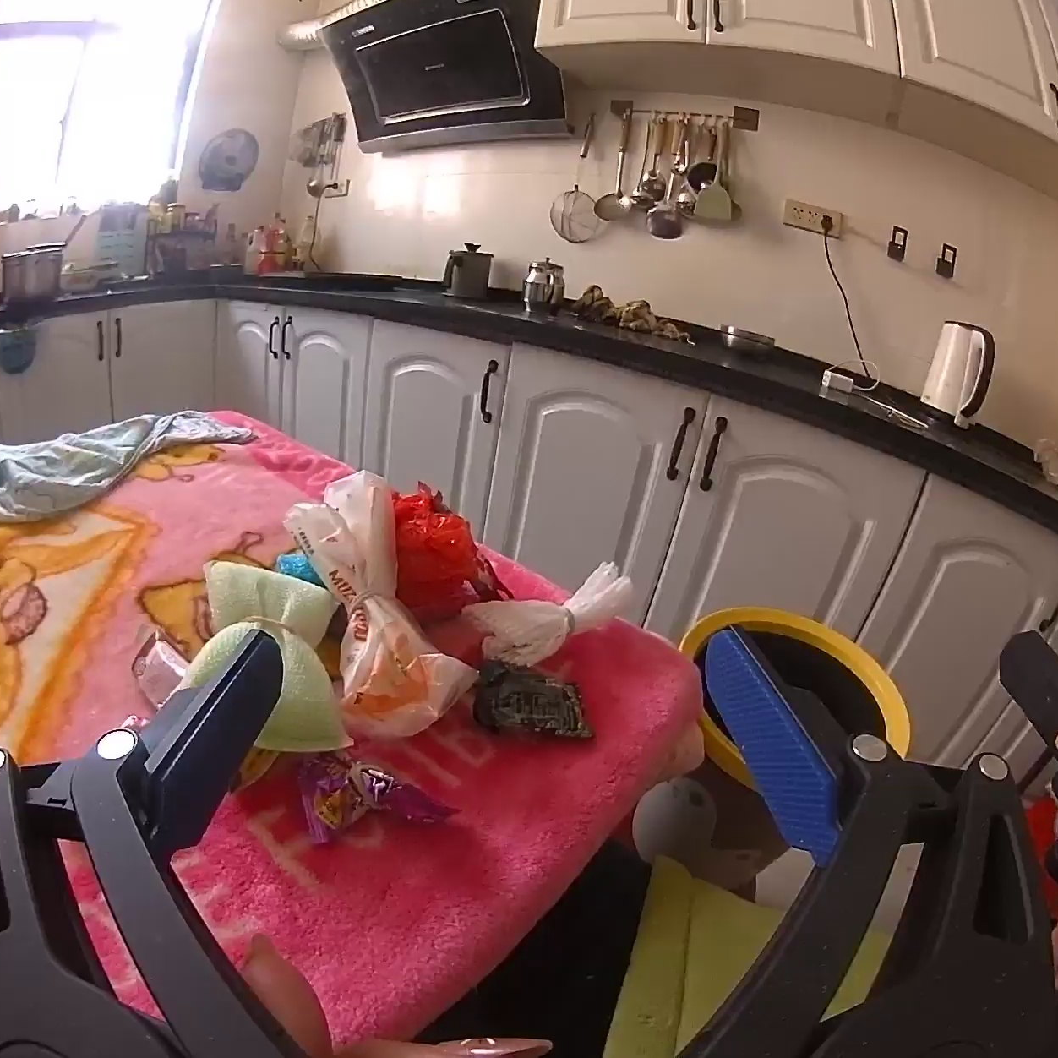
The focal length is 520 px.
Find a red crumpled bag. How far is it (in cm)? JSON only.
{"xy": [433, 552], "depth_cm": 33.5}
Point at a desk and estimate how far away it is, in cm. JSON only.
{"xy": [404, 915], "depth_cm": 17.5}
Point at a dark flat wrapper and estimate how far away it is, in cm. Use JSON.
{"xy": [535, 704], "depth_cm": 29.4}
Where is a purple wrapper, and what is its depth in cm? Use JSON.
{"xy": [353, 793], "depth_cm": 22.0}
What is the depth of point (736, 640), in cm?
10.0
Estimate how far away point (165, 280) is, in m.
1.525
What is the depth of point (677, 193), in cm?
115.9
